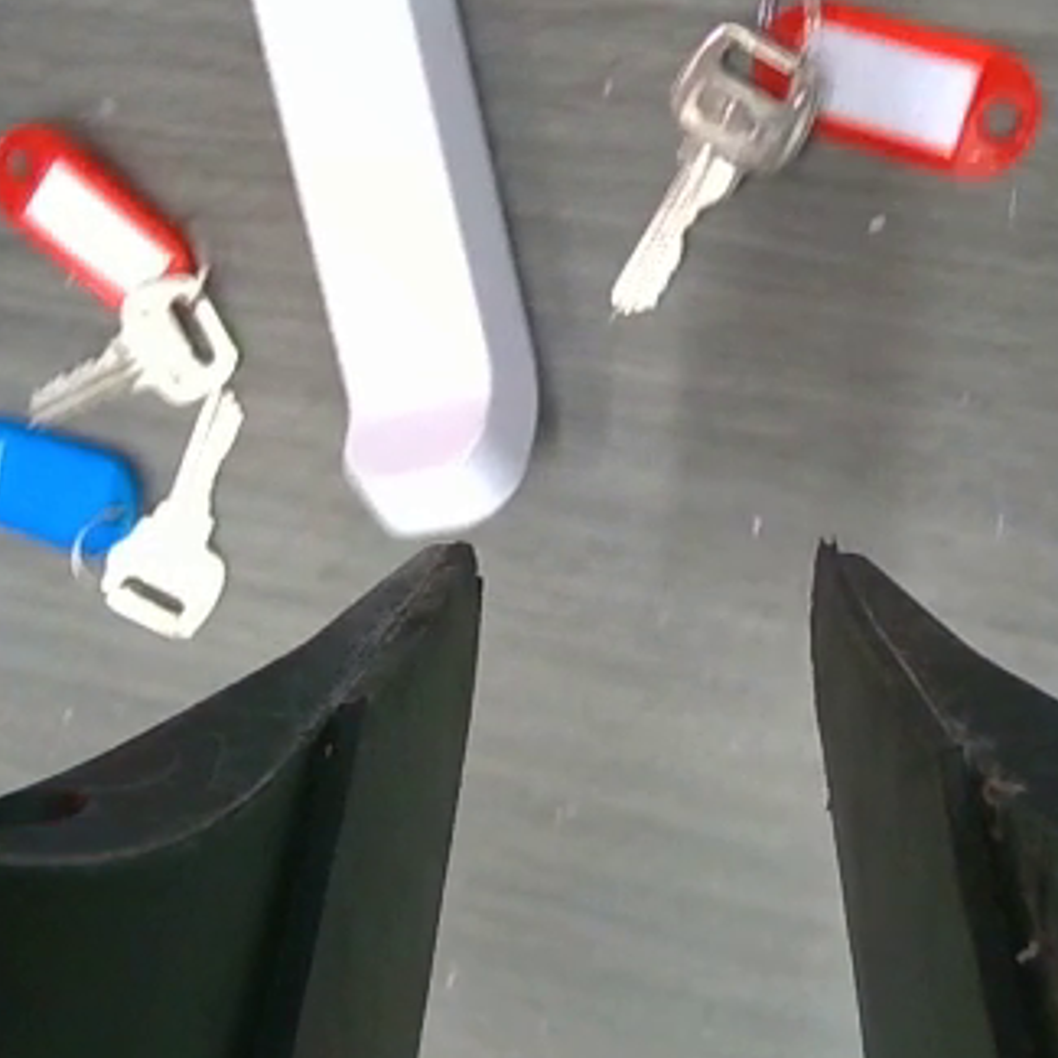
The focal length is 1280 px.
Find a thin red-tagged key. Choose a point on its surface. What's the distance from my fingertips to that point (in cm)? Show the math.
Where the fingertips would meet: pixel (640, 578), depth ≈ 14.9 cm
Thin red-tagged key: pixel (50, 183), depth ≈ 24.9 cm
Forward = object depth − fingertip depth = 24.9 − 14.9 = 10.0 cm
Right of the fingertips ≈ -11.7 cm
Down from the fingertips ≈ -6.5 cm
Total distance = √(forward² + right² + down²) = √(10.0² + (-11.7)² + (-6.5)²) = 16.7 cm
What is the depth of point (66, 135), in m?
0.26
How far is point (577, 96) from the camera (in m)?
0.23
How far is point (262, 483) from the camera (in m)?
0.26
